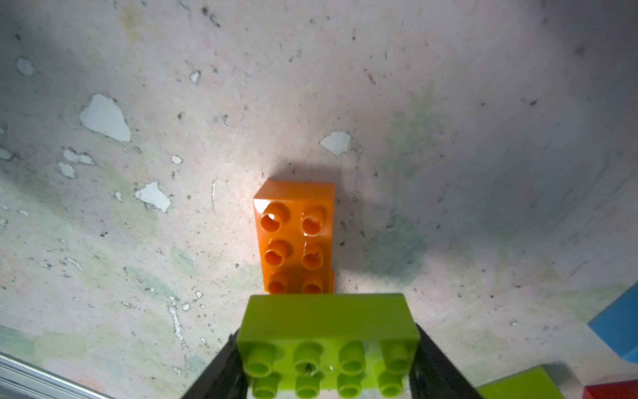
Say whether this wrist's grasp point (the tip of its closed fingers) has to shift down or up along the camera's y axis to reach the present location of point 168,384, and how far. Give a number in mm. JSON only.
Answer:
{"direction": "down", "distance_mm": 94}

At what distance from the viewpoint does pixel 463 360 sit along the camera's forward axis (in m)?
0.15

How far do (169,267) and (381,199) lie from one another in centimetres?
12.8

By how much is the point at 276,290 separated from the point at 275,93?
0.08 m

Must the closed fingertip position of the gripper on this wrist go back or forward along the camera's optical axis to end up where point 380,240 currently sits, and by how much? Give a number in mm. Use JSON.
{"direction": "forward", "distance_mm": 20}

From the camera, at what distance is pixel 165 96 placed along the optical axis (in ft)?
0.31

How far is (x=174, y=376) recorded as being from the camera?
0.611ft

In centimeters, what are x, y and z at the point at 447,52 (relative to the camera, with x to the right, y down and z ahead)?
(4.5, -5.2, 8.1)

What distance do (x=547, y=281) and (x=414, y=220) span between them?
0.267 ft

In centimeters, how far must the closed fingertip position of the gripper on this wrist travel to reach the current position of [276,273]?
3.1

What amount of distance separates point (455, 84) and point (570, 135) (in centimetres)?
5.1

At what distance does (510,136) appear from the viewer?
0.09m

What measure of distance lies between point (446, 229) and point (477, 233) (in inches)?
0.61

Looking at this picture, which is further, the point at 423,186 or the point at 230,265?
the point at 230,265

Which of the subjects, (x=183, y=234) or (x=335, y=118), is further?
(x=183, y=234)

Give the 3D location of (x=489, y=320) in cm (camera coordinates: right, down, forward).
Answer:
(10.0, 6.4, 13.4)

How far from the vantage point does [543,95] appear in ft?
0.28

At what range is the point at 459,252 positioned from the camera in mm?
115

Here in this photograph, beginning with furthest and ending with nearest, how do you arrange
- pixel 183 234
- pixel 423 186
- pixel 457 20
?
1. pixel 183 234
2. pixel 423 186
3. pixel 457 20

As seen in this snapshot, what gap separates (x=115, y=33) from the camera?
8.5 centimetres

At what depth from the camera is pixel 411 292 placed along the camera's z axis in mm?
129

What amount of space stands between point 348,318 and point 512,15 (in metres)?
0.11

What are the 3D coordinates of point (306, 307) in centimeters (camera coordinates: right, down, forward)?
(-0.5, 3.3, 7.8)

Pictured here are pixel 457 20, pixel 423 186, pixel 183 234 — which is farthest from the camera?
pixel 183 234

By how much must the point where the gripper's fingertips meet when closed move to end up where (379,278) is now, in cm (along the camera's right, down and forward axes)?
(3.1, -1.3, 3.1)

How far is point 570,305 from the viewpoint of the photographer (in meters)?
0.12

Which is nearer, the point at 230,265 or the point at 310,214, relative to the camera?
the point at 310,214
